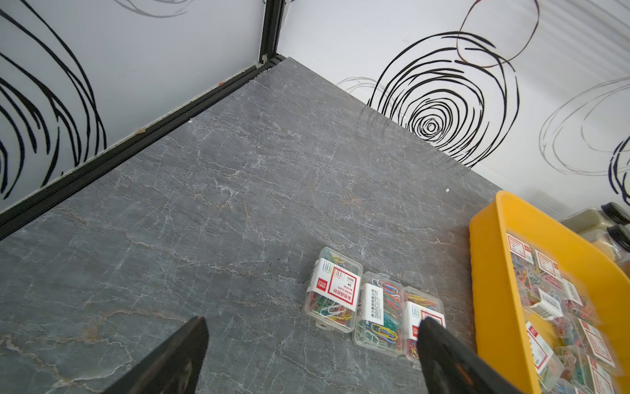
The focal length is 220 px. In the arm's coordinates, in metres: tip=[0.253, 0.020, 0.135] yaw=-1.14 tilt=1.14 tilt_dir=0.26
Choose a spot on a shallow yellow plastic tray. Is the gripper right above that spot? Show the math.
Shallow yellow plastic tray: at (504, 349)
Going straight down, the gripper lands at: (261, 349)
Offset right in the image ≈ 0.241 m
Offset up in the image ≈ 0.003 m
Image right, in the arm's axes = (cos(yaw), sin(yaw)) = (cos(-1.14), sin(-1.14)) = (0.418, -0.909)
Image up, in the arm's axes = (-sin(yaw), cos(yaw)) = (0.909, 0.418)
Move = offset right × image right + offset up × image up = 0.241 × (0.418, -0.909) + 0.003 × (0.909, 0.418) = (0.103, -0.218) m
New position = tip + move = (0.253, 0.020) + (0.103, -0.218) = (0.356, -0.198) m
Length of the move = √(0.103² + (-0.218)²) = 0.241 m
Lined up (within 0.02 m)? 0.241 ≥ 0.02, so no
